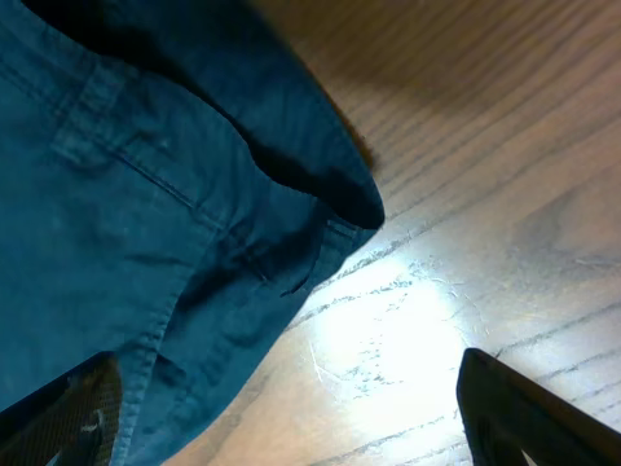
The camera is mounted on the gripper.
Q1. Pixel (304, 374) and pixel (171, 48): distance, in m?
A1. 0.164 m.

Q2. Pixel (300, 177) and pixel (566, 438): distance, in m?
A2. 0.134 m.

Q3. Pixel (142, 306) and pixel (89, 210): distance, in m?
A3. 0.053 m.

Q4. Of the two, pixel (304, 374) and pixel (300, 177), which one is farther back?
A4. Pixel (304, 374).

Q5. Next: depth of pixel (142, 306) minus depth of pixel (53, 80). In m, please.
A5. 0.031 m.

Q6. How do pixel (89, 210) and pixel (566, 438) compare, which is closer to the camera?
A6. Pixel (566, 438).

